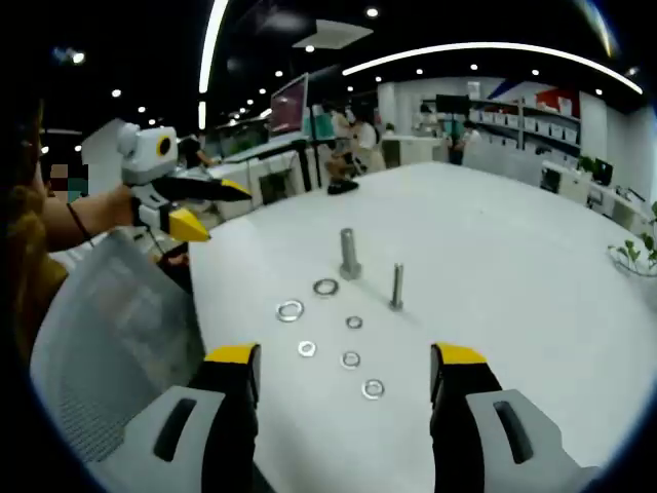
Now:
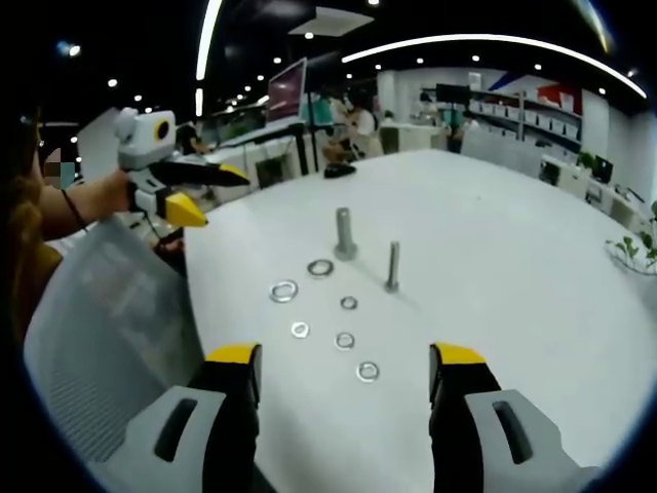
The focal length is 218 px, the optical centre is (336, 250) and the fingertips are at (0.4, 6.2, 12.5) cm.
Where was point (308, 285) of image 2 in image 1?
[314, 304]
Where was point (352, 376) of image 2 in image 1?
[358, 393]
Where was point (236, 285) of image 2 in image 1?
[242, 302]
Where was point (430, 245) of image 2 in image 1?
[434, 263]
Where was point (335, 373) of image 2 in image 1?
[340, 390]
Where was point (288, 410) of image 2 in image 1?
[289, 417]
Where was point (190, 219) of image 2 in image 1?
[194, 234]
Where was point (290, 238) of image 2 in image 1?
[294, 257]
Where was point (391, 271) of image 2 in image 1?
[395, 291]
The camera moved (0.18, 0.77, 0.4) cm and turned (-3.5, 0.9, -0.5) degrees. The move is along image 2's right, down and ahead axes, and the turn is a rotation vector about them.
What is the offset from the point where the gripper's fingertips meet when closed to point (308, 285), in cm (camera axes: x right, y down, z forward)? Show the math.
Same point in image 1: (314, 304)
Lens distortion: small
Corrected for the turn = (314, 304) rotated by (3.5, -0.9, 0.5) degrees = (310, 290)
Shift in y = 290 − 285 = 5 px, too small to triangulate
Depth ≈ 25.4 cm
Right of the camera = (x − centre x) × depth / focal length = (308 − 336) × 25.4 / 218 = -3.3 cm
Down from the camera = (y − centre y) × depth / focal length = (285 − 250) × 25.4 / 218 = 4.1 cm
From the fingertips = (right, down, depth) − fingertips = (-3.3, 4.1, 25.4) − (0.4, 6.2, 12.5) = (-3.7, -2.1, 12.9) cm
Is that point where the fingertips would close? no
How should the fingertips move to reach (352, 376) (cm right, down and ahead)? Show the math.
Same point in image 1: (358, 393)
Lens distortion: too large to triangulate
Depth ≈ 15.7 cm
Right of the camera ≈ 1.4 cm
Down from the camera ≈ 10.3 cm
From the fingertips = (right, down, depth) − fingertips = (1.4, 10.3, 15.7) − (0.4, 6.2, 12.5) = (1.0, 4.1, 3.2) cm
Is that point where the fingertips would close? no
